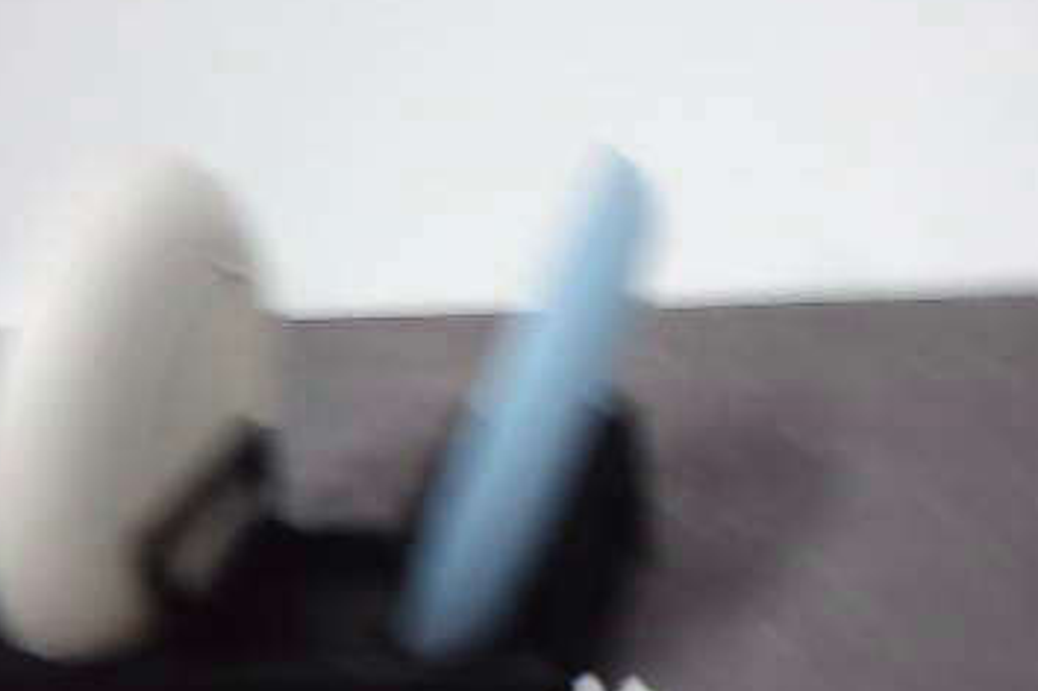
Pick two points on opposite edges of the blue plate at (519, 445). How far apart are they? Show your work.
Physical size: about 17.5 cm
Edge pixels: (424, 654), (641, 181)
Size in pixels = sqrt((641 - 424)^2 + (654 - 181)^2) = 520 px
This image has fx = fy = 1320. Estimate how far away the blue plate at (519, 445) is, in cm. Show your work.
Depth = focal length * physical size / size in pixels = 1320 * 17.5 / 520 = 44.4 cm
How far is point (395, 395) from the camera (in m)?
0.75
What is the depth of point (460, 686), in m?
0.48
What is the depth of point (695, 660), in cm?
50.1
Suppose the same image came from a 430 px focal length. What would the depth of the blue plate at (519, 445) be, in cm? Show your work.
Depth = focal length * physical size / size in pixels = 430 * 17.5 / 520 = 14.5 cm
